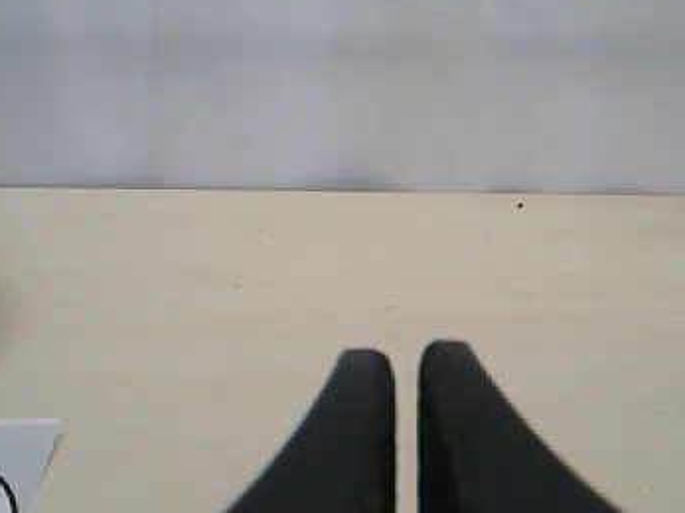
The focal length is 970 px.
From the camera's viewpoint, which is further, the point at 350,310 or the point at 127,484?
the point at 350,310

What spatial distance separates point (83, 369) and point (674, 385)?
0.306 metres

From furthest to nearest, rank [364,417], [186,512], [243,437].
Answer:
[243,437], [186,512], [364,417]

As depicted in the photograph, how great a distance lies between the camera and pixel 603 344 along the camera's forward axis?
0.538 meters

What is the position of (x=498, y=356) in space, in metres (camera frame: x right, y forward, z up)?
(0.084, 0.528, -0.054)

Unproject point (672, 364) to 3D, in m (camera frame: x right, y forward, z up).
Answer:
(0.175, 0.520, -0.057)

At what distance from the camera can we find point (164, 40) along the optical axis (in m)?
0.671

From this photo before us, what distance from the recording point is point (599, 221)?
67.6 cm

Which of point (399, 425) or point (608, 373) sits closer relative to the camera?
point (399, 425)

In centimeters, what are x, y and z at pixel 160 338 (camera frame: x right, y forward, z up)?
(-10.0, 54.5, -4.5)

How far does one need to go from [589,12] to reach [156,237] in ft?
1.080

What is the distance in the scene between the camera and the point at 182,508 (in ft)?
1.406

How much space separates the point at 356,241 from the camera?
2.129ft

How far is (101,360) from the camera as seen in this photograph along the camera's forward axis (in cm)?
52.6

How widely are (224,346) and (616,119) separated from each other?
33.5 cm

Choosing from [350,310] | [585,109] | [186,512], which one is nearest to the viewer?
[186,512]

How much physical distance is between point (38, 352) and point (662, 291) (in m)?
0.363

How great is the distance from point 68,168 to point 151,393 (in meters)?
0.282

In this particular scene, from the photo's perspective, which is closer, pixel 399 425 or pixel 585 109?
pixel 399 425

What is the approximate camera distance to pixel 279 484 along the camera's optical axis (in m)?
0.085

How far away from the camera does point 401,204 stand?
70.3 cm

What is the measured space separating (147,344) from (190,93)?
0.730 feet

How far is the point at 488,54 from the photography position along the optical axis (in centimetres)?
66.6
